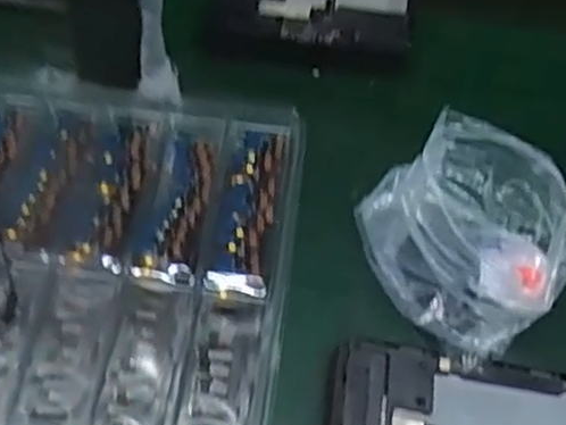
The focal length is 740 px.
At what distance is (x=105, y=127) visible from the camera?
19.31 inches

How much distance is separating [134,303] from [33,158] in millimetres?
131

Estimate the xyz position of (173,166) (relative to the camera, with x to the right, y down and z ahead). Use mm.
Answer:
(-71, -30, 475)

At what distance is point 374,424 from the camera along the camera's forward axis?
0.366m

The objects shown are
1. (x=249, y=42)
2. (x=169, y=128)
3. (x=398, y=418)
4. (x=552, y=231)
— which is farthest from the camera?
(x=249, y=42)

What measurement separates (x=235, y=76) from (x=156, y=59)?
0.063m

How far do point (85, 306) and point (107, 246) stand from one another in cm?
4.2

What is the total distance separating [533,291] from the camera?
0.426 meters

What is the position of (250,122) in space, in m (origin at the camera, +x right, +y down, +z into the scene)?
(-0.022, -0.060, 0.499)

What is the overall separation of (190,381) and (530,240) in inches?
8.17

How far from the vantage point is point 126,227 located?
0.443 metres

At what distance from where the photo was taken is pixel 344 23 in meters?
0.553

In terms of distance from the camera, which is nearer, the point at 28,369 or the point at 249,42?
the point at 28,369

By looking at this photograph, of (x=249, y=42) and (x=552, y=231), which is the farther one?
(x=249, y=42)

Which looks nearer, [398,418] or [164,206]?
[398,418]

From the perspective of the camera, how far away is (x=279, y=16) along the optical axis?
22.07 inches

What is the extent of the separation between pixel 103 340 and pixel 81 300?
0.029 meters

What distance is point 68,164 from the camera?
47.3 cm

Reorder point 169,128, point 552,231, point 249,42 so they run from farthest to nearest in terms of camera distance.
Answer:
point 249,42 > point 169,128 > point 552,231

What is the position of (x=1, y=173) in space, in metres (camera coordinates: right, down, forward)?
(-0.178, -0.025, 0.456)

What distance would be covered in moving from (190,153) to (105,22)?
0.100 meters

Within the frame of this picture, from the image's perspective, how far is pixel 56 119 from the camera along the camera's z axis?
19.22 inches

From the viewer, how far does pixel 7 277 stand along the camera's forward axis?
0.408 m
